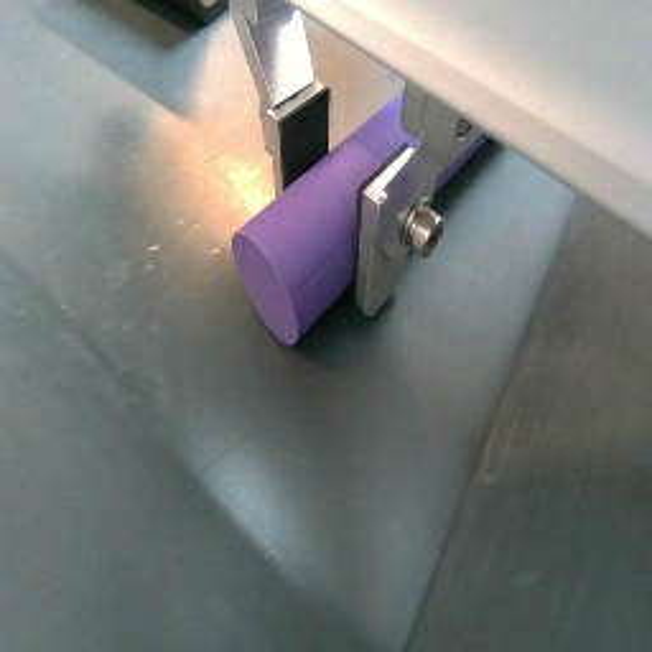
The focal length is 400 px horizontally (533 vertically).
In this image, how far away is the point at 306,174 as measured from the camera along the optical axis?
13.5 centimetres

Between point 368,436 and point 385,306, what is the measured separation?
39 millimetres

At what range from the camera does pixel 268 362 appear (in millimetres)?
137

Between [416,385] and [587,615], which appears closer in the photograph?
[587,615]

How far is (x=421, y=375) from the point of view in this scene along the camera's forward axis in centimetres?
13.5

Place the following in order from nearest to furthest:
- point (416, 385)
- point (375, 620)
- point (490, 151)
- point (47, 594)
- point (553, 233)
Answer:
point (47, 594) < point (375, 620) < point (416, 385) < point (553, 233) < point (490, 151)

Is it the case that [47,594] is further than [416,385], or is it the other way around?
[416,385]

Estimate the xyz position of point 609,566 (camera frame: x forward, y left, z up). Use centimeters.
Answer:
(7.7, -5.7, -3.5)

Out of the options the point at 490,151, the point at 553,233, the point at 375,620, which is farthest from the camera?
the point at 490,151

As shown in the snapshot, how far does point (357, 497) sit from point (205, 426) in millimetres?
51

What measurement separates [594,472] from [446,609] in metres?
0.041

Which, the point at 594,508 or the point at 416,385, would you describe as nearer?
the point at 594,508

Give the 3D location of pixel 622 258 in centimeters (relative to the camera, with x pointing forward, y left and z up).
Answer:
(12.4, -9.6, 1.6)

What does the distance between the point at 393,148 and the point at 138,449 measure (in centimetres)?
10.9

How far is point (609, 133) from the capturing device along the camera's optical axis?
0.187ft

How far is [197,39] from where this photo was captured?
0.221 m

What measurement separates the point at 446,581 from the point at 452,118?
8.6 cm

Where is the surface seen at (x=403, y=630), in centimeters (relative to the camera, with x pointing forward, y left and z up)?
(10.4, -2.2, -6.0)

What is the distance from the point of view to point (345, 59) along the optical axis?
21.4 cm

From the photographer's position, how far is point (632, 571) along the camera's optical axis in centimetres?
7.4

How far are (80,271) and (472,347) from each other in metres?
0.148

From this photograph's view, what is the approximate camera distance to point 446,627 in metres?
0.090

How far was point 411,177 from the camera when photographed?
115 millimetres
